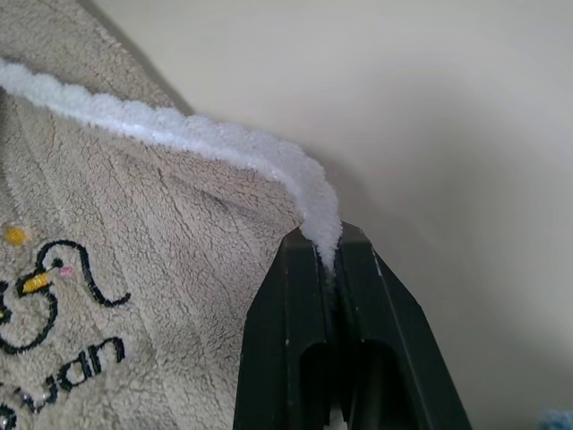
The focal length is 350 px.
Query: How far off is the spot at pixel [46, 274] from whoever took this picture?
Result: 0.100 m.
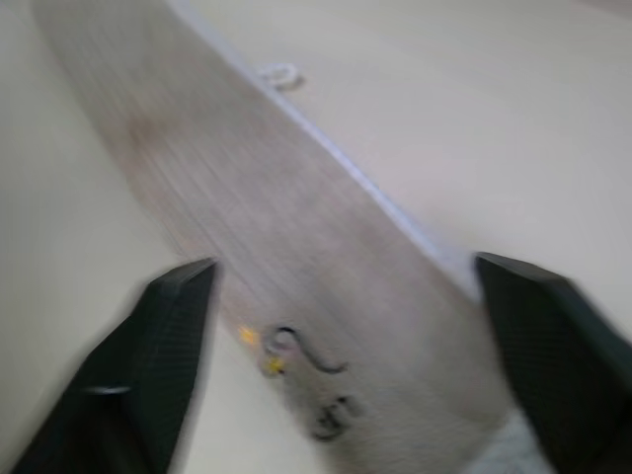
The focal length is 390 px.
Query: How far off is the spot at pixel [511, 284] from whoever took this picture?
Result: 0.083 m.
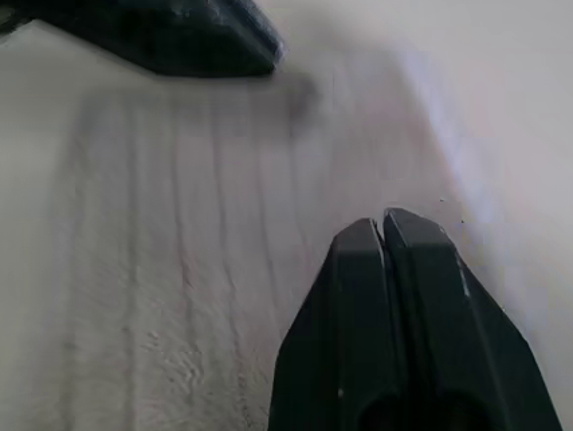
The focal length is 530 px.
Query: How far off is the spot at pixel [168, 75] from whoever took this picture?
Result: 0.148 m.
